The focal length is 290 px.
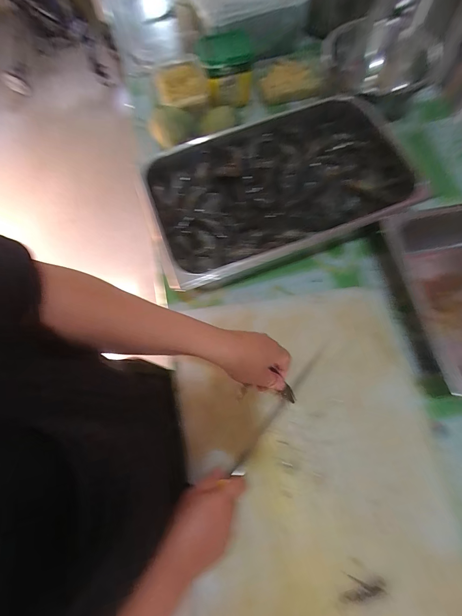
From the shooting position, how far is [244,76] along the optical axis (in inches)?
29.11

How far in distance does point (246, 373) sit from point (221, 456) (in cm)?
20.0

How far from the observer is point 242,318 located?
1.813ft

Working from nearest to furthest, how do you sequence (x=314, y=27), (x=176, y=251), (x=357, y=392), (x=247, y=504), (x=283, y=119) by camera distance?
(x=247, y=504)
(x=357, y=392)
(x=176, y=251)
(x=283, y=119)
(x=314, y=27)

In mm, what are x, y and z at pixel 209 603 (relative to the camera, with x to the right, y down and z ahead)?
(-31, 417, 409)

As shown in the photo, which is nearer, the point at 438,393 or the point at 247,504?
the point at 247,504

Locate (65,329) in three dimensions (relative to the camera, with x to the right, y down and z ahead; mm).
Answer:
(-185, 24, 324)

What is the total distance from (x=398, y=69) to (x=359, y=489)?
0.919 meters

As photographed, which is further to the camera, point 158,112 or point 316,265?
point 158,112

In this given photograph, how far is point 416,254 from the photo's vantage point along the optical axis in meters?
0.596

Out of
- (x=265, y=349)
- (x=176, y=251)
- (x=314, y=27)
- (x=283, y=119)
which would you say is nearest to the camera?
(x=265, y=349)

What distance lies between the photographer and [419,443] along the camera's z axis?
47.2 centimetres

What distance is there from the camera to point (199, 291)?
0.600m

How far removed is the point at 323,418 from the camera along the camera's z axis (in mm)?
493

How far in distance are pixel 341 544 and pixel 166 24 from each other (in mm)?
1371

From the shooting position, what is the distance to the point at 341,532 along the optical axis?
1.445 ft

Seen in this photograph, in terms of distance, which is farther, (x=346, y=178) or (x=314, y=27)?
(x=314, y=27)

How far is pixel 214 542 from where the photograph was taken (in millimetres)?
359

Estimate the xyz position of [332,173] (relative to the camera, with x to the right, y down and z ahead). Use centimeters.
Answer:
(20.7, -27.5, 59.4)

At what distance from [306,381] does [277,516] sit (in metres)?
0.210

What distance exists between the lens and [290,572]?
42.6 centimetres

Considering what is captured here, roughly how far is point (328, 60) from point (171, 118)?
433 millimetres

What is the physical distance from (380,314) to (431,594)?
412mm
